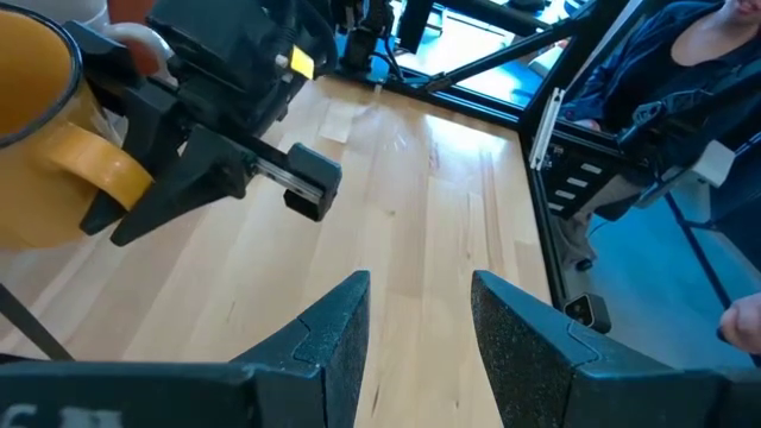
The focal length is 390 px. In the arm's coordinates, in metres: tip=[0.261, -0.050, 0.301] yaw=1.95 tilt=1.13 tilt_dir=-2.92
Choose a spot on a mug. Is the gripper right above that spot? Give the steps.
Mug: at (64, 161)
Spot straight below the gripper: below the image
Offset right in the image ≈ -0.154 m
Offset up in the image ≈ 0.092 m
Image right, in the arm's axes = (cos(yaw), sin(yaw)) = (cos(1.95), sin(1.95)) = (-0.370, 0.929)
Image up, in the arm's axes = (-sin(yaw), cos(yaw)) = (-0.929, -0.370)
Move = offset right * image right + offset up * image up = -0.154 * (-0.370, 0.929) + 0.092 * (-0.929, -0.370) = (-0.028, -0.177) m
Target = tip + move = (0.261, -0.050) + (-0.028, -0.177) = (0.233, -0.227) m
Distance to move = sqrt((-0.028)^2 + (-0.177)^2) = 0.179 m
Lined up (within 0.02 m)? 0.179 >= 0.02, so no
